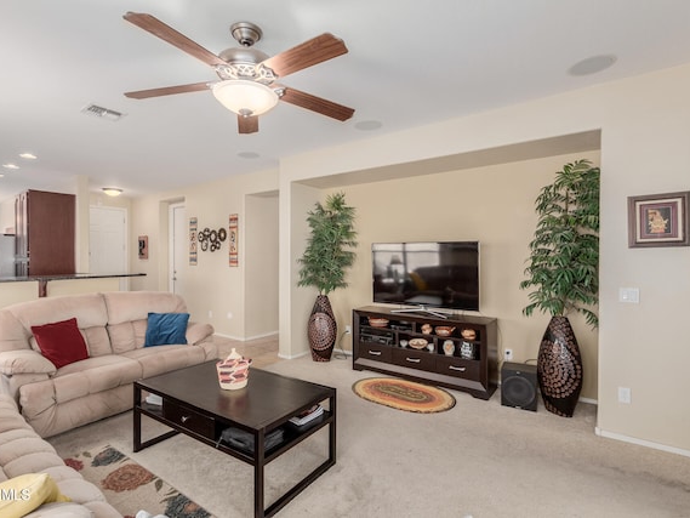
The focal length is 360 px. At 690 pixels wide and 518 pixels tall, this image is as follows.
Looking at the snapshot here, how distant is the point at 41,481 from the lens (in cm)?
95

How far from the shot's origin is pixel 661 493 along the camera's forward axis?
2.15m

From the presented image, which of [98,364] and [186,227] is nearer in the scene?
[98,364]

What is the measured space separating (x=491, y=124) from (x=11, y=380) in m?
4.26

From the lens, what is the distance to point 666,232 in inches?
102

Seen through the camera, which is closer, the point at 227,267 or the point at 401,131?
the point at 401,131

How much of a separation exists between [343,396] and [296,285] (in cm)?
173

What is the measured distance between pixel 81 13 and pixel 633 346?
4.08m

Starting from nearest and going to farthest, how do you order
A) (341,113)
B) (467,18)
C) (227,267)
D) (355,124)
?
(467,18), (341,113), (355,124), (227,267)

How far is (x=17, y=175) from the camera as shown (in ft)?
18.0

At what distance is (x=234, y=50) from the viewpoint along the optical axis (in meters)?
1.92

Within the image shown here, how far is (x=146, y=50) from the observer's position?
2.20 m

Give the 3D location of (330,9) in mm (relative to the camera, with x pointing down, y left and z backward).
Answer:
(-1308, 79, -1901)

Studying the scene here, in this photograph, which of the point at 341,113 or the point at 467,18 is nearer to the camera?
the point at 467,18

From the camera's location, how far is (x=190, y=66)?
7.91 feet

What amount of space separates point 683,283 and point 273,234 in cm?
511

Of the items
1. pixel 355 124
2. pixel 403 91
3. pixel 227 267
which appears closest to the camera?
pixel 403 91

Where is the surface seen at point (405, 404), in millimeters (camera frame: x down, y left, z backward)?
(1315, -542, -3303)

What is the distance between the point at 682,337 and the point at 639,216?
2.87 feet

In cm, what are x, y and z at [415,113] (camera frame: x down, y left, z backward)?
(-132, -63, -332)

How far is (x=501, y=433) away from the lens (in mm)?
2817

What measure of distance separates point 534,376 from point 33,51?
173 inches

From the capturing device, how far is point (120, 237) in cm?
756
